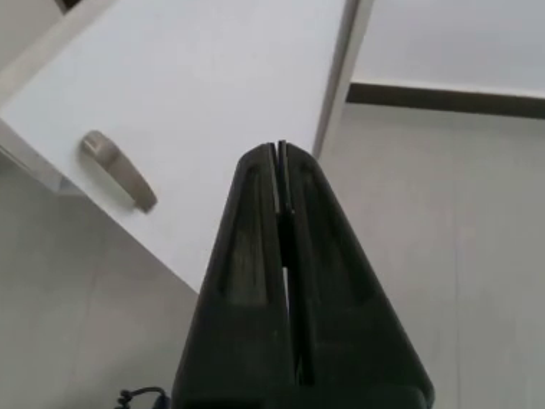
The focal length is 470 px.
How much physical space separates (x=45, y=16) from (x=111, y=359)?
0.772m

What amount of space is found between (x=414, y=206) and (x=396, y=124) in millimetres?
192

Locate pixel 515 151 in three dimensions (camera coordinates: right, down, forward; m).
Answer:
(0.523, -0.115, 1.044)

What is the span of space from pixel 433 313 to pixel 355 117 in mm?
452

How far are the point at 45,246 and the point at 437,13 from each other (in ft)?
3.180

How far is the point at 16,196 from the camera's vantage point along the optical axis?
110.9cm

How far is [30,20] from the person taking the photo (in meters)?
0.469

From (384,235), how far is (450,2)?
46.9cm

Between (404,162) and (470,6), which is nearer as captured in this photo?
(470,6)

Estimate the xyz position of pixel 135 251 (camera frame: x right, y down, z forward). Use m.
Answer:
(-0.312, 0.106, 1.057)

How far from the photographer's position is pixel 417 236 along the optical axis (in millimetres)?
1018

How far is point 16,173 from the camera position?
3.675 feet

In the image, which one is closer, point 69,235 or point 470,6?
point 470,6

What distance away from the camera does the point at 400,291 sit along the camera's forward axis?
3.254 feet

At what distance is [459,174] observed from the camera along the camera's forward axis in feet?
3.419

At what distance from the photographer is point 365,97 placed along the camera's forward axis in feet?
3.586

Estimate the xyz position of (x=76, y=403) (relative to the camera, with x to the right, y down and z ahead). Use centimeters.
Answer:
(-42.0, 42.6, 99.7)

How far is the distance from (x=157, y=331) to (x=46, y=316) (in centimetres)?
26.2

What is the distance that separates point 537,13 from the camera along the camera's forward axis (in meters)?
0.822

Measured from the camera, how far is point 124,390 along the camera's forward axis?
3.223 feet
